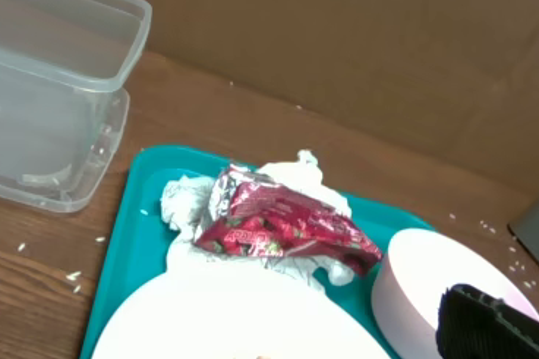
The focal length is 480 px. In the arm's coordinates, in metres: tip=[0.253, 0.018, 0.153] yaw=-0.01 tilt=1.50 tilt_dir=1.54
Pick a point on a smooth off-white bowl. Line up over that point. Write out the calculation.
Smooth off-white bowl: at (428, 264)
Where the gripper would land: below the picture
Error right in the picture ≈ 0.202 m
Error up in the picture ≈ 0.178 m
Picture right, in the arm's axes = (cos(yaw), sin(yaw)) = (cos(-0.01), sin(-0.01)) = (1.000, -0.010)
Picture up, in the arm's axes = (-sin(yaw), cos(yaw)) = (0.010, 1.000)
Move = error right * picture right + error up * picture up = 0.202 * (1.000, -0.010) + 0.178 * (0.010, 1.000) = (0.204, 0.176) m
Goal = tip + move = (0.253, 0.018) + (0.204, 0.176) = (0.457, 0.194) m
Distance to move = sqrt(0.204^2 + 0.176^2) = 0.269 m
Lined up before moving (within 0.02 m)? 0.269 >= 0.02, so no
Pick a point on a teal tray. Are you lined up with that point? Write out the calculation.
Teal tray: at (142, 236)
Where the gripper would land: below the picture
Error right in the picture ≈ 0.006 m
Error up in the picture ≈ 0.185 m
Picture right, in the arm's axes = (cos(yaw), sin(yaw)) = (cos(-0.01), sin(-0.01)) = (1.000, -0.010)
Picture up, in the arm's axes = (-sin(yaw), cos(yaw)) = (0.010, 1.000)
Move = error right * picture right + error up * picture up = 0.006 * (1.000, -0.010) + 0.185 * (0.010, 1.000) = (0.008, 0.185) m
Goal = tip + move = (0.253, 0.018) + (0.008, 0.185) = (0.261, 0.203) m
Distance to move = sqrt(0.008^2 + 0.185^2) = 0.185 m
Lined up (within 0.02 m)? 0.185 >= 0.02, so no
